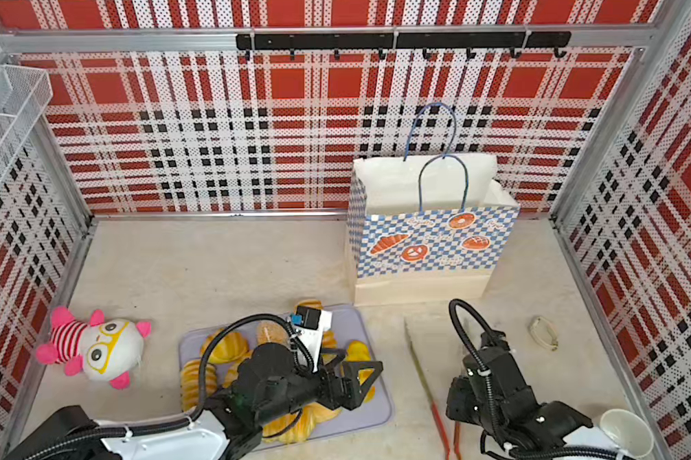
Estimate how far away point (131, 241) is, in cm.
122.1
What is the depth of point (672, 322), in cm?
90.9
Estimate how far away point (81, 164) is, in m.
1.15
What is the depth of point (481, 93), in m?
1.03
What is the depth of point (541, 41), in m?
0.90
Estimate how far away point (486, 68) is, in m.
0.98
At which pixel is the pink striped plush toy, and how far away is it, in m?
(99, 347), 0.917 m
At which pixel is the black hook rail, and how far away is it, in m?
(335, 42), 0.899 m
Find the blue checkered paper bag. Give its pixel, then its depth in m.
(428, 222), 0.888 m
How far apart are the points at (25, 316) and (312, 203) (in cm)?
69.4
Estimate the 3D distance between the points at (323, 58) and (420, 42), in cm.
18.3
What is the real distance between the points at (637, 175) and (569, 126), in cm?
17.2
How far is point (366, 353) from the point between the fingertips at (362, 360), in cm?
17.6
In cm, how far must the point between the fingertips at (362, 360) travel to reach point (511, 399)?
23.2
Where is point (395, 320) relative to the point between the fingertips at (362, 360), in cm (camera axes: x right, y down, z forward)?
9.5, -3.9, 22.0
